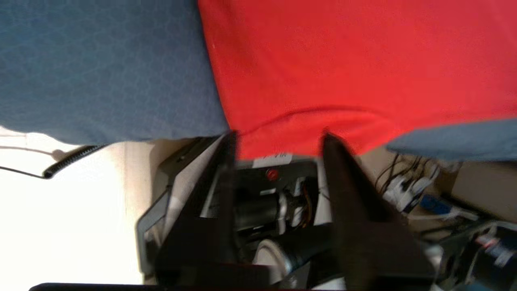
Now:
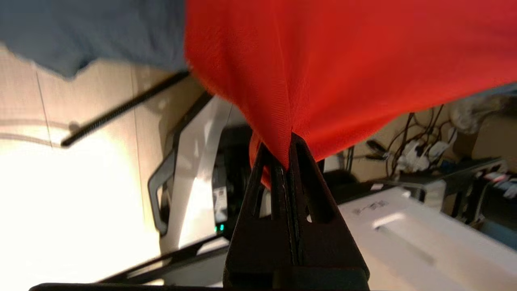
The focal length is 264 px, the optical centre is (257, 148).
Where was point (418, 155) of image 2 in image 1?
[403, 190]
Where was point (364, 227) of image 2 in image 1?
out of view
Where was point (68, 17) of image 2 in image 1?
[87, 122]
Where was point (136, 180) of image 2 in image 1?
[120, 210]
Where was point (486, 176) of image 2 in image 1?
[478, 239]
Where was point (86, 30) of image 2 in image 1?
[105, 130]
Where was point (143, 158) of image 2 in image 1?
[131, 186]
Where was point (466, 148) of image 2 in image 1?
[446, 185]
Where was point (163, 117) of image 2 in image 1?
[155, 146]
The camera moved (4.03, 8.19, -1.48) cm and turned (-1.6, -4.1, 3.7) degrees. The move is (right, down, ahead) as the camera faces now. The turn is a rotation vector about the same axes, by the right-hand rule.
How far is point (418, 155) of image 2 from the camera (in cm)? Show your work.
Same point in image 1: (403, 190)
Lens distortion: small
Without the rotation = (403, 190) rotated by (1.6, 4.1, -3.7) degrees = (430, 174)
Disparity in y = 174 − 155 = 19 px
Pixels from centre = 174 − 148 = 26 px
Depth = (focal length × move down − pixels from centre × move ahead) / disparity = (264 × 8.19 − 26 × (-1.48)) / 19 = (2162.16 − (-38.48)) / 19 = 2200.64 / 19 = 115.8 cm
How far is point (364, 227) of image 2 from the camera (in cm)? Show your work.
Same point in image 1: out of view, so can't triangulate
Depth ≈ 34.1 cm
